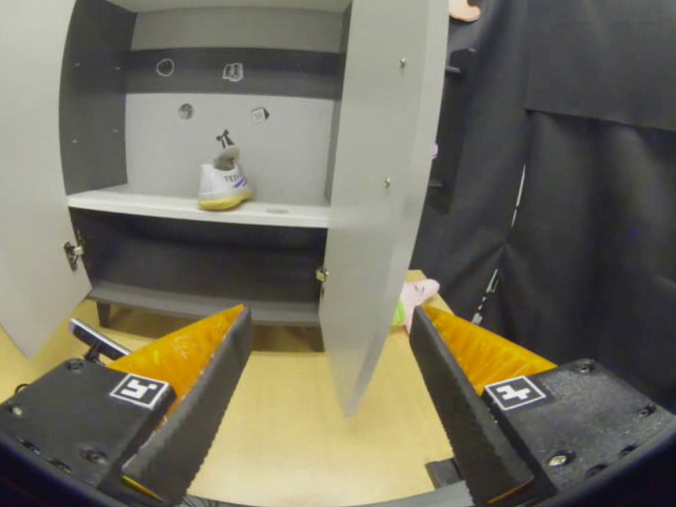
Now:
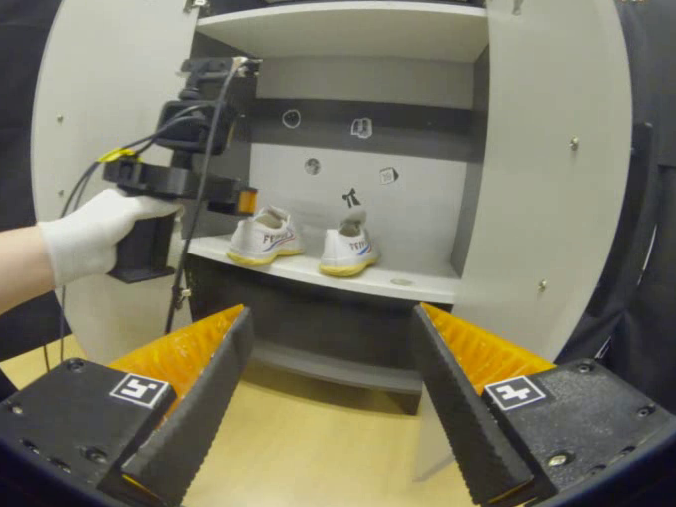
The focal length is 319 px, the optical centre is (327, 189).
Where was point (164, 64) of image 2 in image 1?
[49, 25]
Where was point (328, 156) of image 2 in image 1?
[201, 100]
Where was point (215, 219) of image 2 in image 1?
[98, 173]
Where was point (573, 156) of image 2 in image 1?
[405, 76]
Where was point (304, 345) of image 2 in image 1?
[199, 285]
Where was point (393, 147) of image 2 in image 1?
[264, 89]
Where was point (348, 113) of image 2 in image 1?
[221, 59]
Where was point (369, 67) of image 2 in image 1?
[242, 16]
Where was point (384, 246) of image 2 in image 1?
[258, 180]
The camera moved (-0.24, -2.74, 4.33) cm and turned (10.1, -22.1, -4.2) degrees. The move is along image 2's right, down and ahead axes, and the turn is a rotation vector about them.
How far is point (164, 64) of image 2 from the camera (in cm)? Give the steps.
In image 1: (49, 25)
Lens distortion: too large to triangulate
Depth ≈ 42.3 cm
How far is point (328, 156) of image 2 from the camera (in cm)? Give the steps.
In image 1: (201, 100)
Lens distortion: too large to triangulate
Depth ≈ 71.0 cm
